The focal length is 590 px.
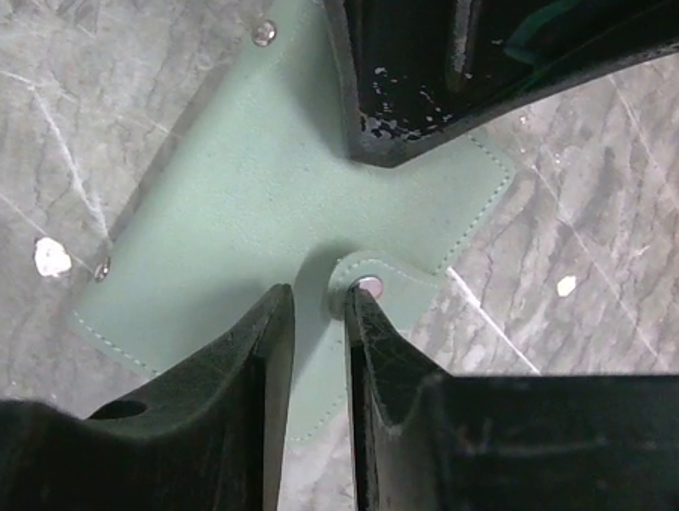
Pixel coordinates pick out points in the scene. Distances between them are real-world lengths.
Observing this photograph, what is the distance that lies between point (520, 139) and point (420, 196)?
43 millimetres

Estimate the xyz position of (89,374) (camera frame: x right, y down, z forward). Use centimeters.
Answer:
(-7.1, 3.4, 16.9)

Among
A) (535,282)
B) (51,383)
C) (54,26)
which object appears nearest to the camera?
(54,26)

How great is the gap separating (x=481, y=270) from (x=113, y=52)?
124 millimetres

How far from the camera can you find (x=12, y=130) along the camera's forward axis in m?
0.144

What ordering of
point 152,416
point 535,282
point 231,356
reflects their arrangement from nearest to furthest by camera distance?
point 152,416 → point 231,356 → point 535,282

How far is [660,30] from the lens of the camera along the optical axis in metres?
0.089

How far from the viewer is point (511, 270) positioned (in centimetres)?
19.3

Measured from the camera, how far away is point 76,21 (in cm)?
13.9

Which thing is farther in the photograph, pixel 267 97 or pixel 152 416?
pixel 267 97

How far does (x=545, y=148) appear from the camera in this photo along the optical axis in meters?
0.182

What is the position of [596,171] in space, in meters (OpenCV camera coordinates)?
(0.083, -0.027, 0.189)

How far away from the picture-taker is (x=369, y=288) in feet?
0.490

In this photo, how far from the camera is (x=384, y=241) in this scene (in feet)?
0.512

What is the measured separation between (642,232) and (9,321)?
0.651 feet

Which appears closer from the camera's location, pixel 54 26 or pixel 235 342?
pixel 235 342

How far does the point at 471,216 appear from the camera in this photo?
0.166 m

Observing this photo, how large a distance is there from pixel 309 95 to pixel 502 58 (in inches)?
2.14

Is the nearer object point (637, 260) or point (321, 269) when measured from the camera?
point (321, 269)

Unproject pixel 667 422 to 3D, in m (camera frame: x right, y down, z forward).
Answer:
(0.019, 0.010, 0.034)

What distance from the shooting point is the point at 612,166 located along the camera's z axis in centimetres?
19.0

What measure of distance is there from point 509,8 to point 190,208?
0.277ft

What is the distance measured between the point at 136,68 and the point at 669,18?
11.7 centimetres
